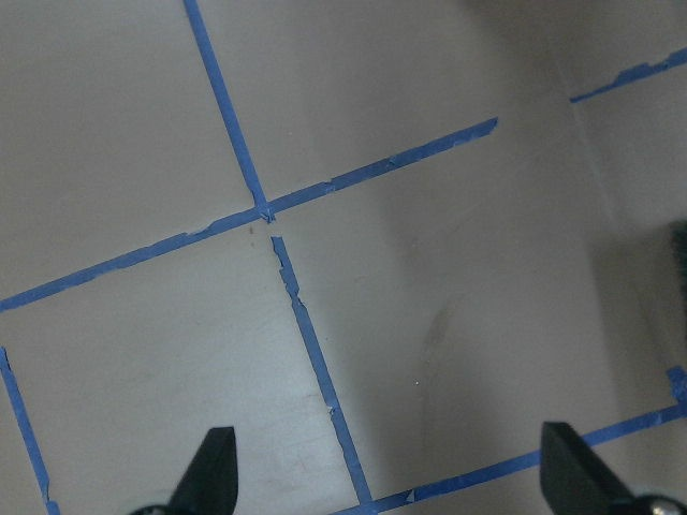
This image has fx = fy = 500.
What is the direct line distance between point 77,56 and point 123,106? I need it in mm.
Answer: The distance is about 55mm.
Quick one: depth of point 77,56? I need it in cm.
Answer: The depth is 38.6cm.
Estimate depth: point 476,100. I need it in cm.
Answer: It's 36.2cm away.
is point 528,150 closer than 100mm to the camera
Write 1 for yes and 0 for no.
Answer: 0
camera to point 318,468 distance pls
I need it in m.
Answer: That's 0.374m.
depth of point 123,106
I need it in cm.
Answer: 38.4cm, roughly.
